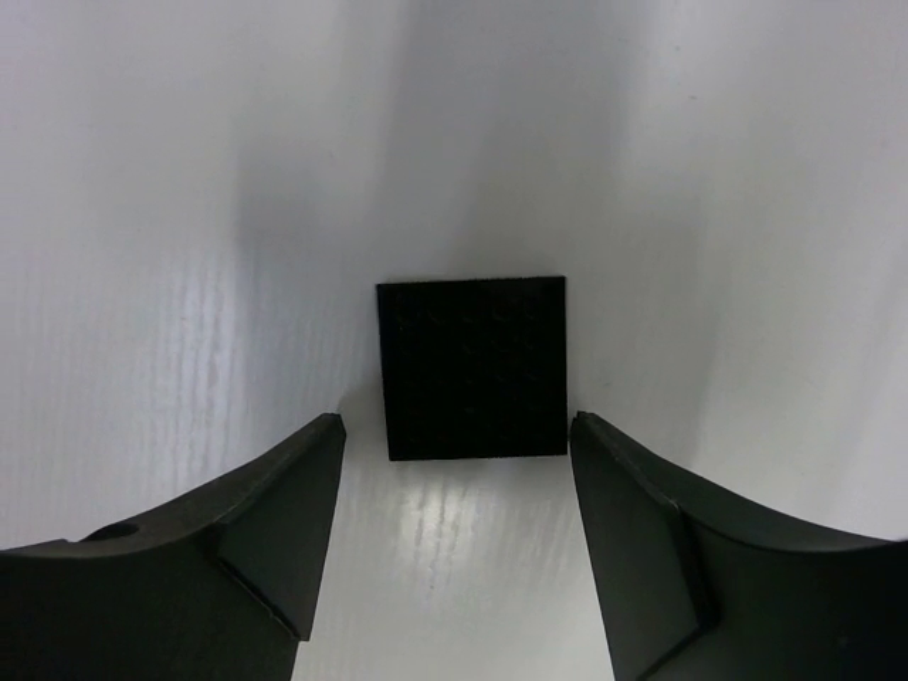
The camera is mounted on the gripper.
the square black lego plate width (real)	4.6 cm
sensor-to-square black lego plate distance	14.2 cm
